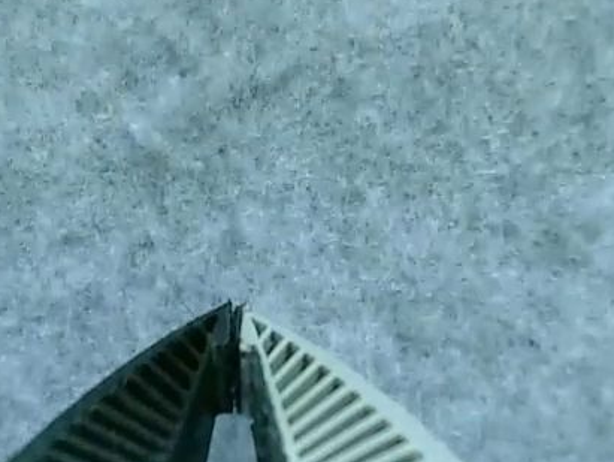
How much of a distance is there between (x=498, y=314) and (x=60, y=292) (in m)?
0.08

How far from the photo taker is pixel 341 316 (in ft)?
0.42

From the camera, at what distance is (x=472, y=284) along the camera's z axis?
0.13m

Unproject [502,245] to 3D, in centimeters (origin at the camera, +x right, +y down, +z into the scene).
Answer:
(3.6, 0.3, 12.8)

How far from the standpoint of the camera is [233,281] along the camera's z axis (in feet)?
0.42

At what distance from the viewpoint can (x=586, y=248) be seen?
128 mm

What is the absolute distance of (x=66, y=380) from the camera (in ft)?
0.42

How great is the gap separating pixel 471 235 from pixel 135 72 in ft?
0.24

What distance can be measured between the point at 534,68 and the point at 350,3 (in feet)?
0.12

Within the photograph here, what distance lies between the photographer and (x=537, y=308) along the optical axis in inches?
4.98

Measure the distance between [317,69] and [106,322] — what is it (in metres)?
0.06

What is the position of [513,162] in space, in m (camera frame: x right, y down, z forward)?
(0.039, -0.013, 0.130)

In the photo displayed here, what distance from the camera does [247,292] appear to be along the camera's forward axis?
12.8cm

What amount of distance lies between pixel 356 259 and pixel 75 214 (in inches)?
2.20

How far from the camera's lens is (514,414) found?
0.408 ft

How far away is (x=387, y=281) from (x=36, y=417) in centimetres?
7.2

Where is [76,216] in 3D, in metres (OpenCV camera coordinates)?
(-0.046, -0.003, 0.131)

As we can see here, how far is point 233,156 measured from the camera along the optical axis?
0.13 m
